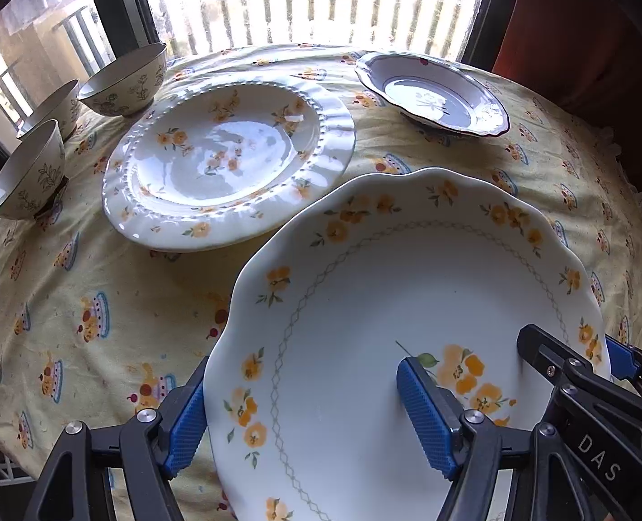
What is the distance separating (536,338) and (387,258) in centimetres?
9.5

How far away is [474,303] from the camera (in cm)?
13.5

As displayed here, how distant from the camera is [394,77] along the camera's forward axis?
0.902ft

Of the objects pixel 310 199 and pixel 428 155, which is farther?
pixel 428 155

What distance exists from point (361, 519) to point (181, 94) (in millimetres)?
353

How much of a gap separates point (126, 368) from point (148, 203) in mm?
115

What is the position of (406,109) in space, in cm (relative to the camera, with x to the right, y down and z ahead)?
(7.5, -13.3, 20.9)

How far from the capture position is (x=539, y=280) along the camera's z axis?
12.9 centimetres

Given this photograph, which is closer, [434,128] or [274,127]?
[274,127]

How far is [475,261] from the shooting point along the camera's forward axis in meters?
0.139

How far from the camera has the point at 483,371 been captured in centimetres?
12.3

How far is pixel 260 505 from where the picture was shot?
0.247 feet

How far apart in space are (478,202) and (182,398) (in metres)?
0.165

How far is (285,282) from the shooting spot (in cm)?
11.6

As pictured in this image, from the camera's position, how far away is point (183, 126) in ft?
0.717

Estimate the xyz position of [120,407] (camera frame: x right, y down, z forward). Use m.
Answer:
(-0.133, 0.094, 0.129)

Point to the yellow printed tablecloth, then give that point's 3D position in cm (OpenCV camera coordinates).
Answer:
[82,295], at (-19.1, 2.3, 16.0)

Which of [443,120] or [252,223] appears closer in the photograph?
[252,223]
